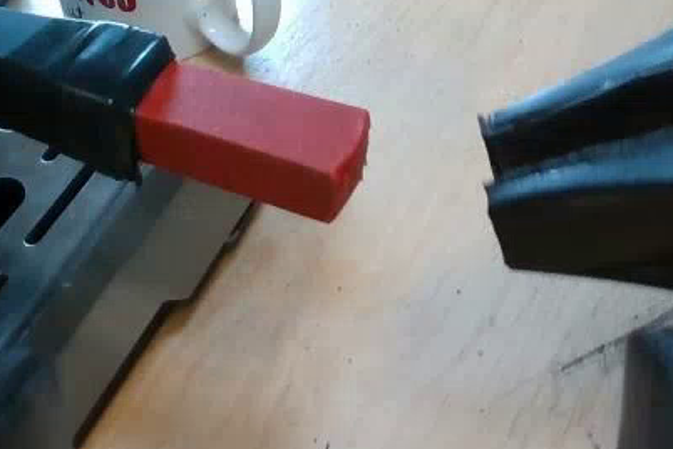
the red block width across (cm): 2
depth at the red block (cm): 20
approx. length of the red block (cm): 5
